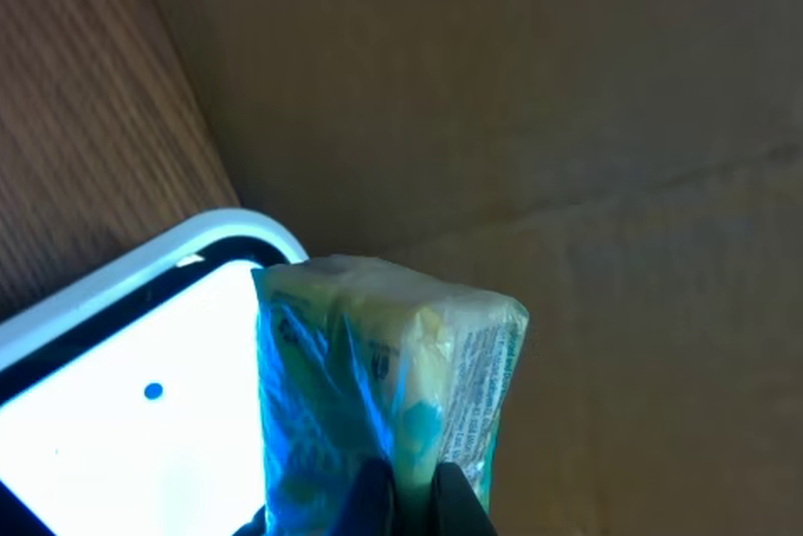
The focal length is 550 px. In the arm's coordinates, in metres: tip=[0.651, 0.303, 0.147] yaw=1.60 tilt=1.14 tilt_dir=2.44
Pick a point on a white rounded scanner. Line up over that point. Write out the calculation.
White rounded scanner: pixel (81, 444)
Spot straight below the gripper: (179, 478)
Gap right in the picture ≈ -0.023 m
Gap up in the picture ≈ 0.007 m
Picture right, in the arm's axes = (cos(yaw), sin(yaw)) = (cos(1.60), sin(1.60)) = (-0.029, 1.000)
Picture up, in the arm's axes = (-sin(yaw), cos(yaw)) = (-1.000, -0.029)
Move = gap right · picture right + gap up · picture up = -0.023 · (-0.029, 1.000) + 0.007 · (-1.000, -0.029) = (-0.006, -0.023) m
New position = tip + move = (0.651, 0.303) + (-0.006, -0.023) = (0.645, 0.280) m
Length of the move = √((-0.006)² + (-0.023)²) = 0.024 m
Lined up already (within 0.02 m)? 0.024 ≥ 0.02, so no
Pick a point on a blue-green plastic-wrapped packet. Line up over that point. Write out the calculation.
Blue-green plastic-wrapped packet: pixel (383, 385)
Spot straight below the gripper: (179, 478)
Gap right in the picture ≈ -0.016 m, ignoring height (the point only appears right of the landing spot because of the viewpoint)
Gap up in the picture ≈ 0.015 m
Picture right, in the arm's axes = (cos(yaw), sin(yaw)) = (cos(1.60), sin(1.60)) = (-0.029, 1.000)
Picture up, in the arm's axes = (-sin(yaw), cos(yaw)) = (-1.000, -0.029)
Move = gap right · picture right + gap up · picture up = -0.016 · (-0.029, 1.000) + 0.015 · (-1.000, -0.029) = (-0.015, -0.016) m
New position = tip + move = (0.651, 0.303) + (-0.015, -0.016) = (0.636, 0.287) m
Length of the move = √((-0.015)² + (-0.016)²) = 0.022 m
Lined up already (within 0.02 m)? 0.022 ≥ 0.02, so no
